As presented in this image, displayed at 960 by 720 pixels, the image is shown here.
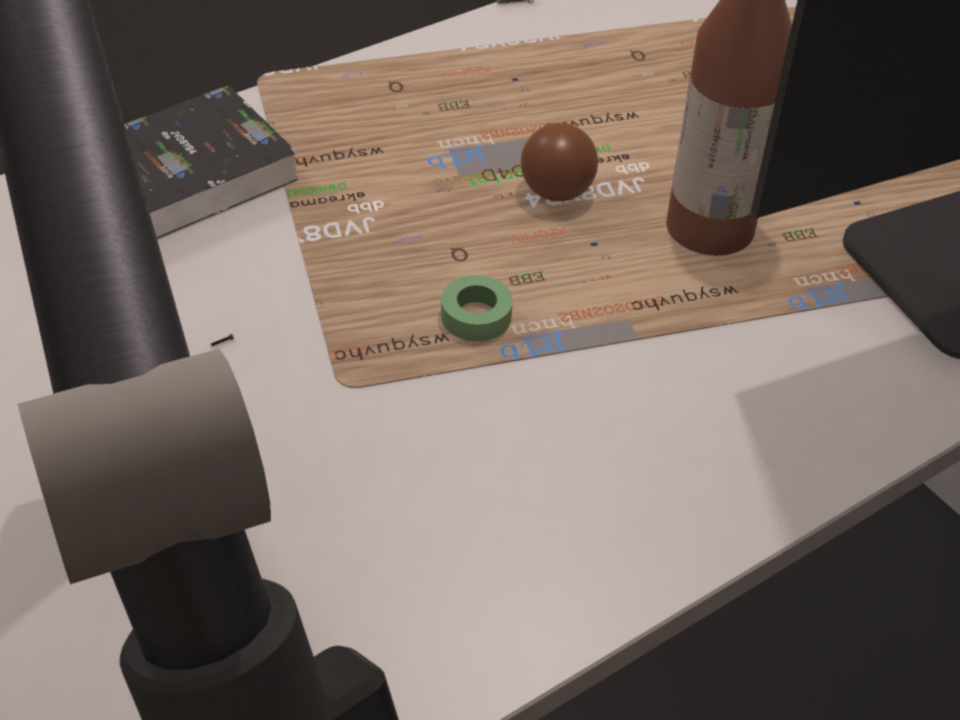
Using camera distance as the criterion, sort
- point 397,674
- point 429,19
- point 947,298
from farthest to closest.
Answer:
point 429,19, point 947,298, point 397,674

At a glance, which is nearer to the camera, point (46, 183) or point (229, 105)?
point (46, 183)

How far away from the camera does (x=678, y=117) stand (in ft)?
4.291

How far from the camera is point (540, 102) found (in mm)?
1318

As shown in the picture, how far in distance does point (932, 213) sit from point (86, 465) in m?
0.930

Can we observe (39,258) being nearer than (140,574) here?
No

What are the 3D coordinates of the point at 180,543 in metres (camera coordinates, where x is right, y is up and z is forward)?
(-0.101, -0.062, 0.472)

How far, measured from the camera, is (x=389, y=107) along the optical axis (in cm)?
130.5

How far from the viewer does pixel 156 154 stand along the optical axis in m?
1.198

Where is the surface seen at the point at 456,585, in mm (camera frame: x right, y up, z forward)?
(-16, -151, 940)

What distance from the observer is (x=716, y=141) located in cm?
109.4

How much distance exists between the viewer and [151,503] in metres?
0.455

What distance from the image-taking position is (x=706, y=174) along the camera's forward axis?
111.9cm

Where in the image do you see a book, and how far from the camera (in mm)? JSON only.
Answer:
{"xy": [206, 158], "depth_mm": 1196}

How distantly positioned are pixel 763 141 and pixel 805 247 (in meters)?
0.129

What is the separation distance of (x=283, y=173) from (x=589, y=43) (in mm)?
362

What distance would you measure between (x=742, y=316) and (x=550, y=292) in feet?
0.509

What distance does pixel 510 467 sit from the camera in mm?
1013
